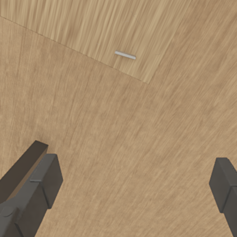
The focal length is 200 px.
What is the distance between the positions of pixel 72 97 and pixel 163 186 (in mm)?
1084

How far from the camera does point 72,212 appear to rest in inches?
82.18

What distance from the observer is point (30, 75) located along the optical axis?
1373 millimetres

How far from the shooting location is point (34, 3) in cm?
33.7

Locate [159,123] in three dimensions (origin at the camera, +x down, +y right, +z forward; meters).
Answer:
(0.041, 0.296, 1.394)

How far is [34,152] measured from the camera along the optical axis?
1550mm

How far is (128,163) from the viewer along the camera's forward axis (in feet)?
5.355

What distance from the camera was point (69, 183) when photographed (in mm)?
1863

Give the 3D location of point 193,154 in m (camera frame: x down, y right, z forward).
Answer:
(0.281, 0.586, 1.479)

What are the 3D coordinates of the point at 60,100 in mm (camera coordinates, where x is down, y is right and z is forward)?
(-126, -404, 1432)

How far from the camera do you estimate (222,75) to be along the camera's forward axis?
1148 mm

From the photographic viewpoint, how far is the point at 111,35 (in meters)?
0.340

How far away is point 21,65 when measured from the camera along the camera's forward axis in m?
1.344

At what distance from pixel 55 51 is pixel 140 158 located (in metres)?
0.993
